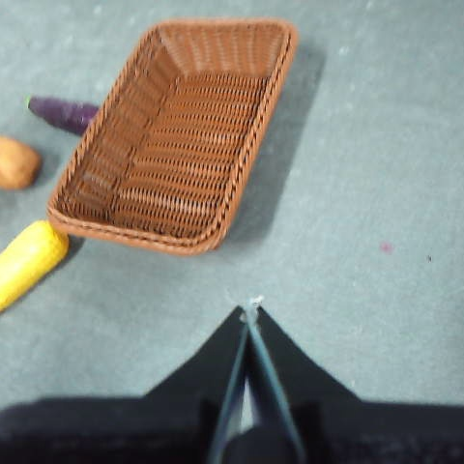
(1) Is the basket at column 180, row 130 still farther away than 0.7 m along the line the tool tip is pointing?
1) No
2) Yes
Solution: 1
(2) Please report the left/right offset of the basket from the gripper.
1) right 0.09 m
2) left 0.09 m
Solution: 2
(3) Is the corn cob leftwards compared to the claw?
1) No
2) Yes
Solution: 2
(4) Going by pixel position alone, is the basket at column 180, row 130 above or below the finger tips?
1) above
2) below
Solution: 1
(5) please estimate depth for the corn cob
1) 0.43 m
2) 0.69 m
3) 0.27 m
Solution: 1
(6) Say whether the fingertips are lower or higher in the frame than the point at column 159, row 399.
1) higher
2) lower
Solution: 1
